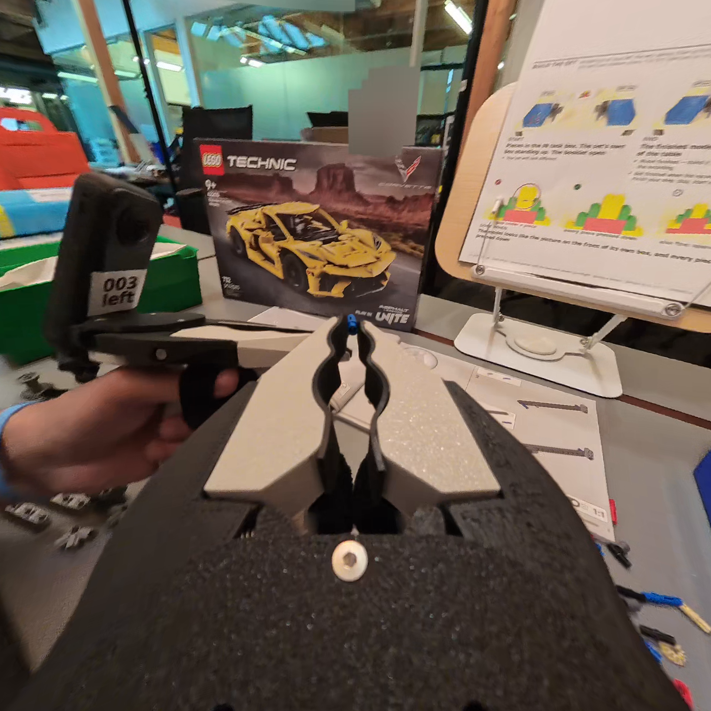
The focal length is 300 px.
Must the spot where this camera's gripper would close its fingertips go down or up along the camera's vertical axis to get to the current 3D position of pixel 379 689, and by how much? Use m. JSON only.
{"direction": "down", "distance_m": 0.057}

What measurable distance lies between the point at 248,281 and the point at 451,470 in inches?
22.45

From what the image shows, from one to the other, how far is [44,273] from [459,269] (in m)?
0.55

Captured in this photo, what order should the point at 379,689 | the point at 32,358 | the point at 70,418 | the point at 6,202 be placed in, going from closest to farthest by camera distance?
the point at 379,689
the point at 70,418
the point at 32,358
the point at 6,202

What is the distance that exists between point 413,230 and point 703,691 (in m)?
0.47

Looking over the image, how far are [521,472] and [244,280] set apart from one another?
58.1cm

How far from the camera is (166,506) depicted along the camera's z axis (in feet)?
0.20

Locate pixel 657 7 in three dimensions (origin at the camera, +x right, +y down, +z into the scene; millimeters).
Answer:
(305, -351, 302)

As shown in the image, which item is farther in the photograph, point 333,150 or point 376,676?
point 333,150

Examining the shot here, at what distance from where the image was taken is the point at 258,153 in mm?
446

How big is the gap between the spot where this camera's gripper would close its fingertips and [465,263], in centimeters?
32.0

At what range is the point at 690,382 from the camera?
16.80 inches

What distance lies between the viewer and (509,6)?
1.72 m

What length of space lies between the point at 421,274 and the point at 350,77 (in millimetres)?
4488

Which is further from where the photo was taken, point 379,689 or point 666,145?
point 666,145

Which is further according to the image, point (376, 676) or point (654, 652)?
point (654, 652)

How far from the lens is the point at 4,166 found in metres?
0.91

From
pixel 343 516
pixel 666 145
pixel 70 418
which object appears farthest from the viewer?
pixel 666 145

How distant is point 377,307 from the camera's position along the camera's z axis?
0.51 meters

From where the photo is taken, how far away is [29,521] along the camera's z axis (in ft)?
0.78

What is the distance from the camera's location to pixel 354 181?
1.391 feet

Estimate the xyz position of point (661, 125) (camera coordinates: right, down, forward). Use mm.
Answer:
(312, -234, 304)

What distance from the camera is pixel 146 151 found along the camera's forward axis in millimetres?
2881

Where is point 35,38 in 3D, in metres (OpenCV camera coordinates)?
(-4.929, -4.878, 4.593)

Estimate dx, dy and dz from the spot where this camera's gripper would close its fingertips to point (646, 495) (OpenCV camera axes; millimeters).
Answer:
(272, 145, 125)

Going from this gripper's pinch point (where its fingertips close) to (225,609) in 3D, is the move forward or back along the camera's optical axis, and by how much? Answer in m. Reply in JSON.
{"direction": "back", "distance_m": 0.108}

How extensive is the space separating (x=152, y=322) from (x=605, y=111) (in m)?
0.49
